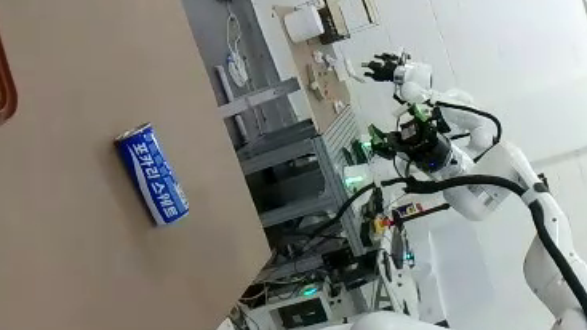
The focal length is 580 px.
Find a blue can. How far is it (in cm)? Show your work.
Position in the image: (138, 144)
Edge pixels: (131, 131), (174, 219)
Size in the image = √((174 − 131)² + (219 − 131)²) = 98 px
Actual size ≈ 13.0 cm
Depth = focal length × actual size ÷ size in the image = 580 × 13.0 ÷ 98 = 76.9 cm
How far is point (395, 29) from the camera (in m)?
4.083
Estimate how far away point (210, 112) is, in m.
1.041
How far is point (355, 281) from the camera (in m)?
3.225
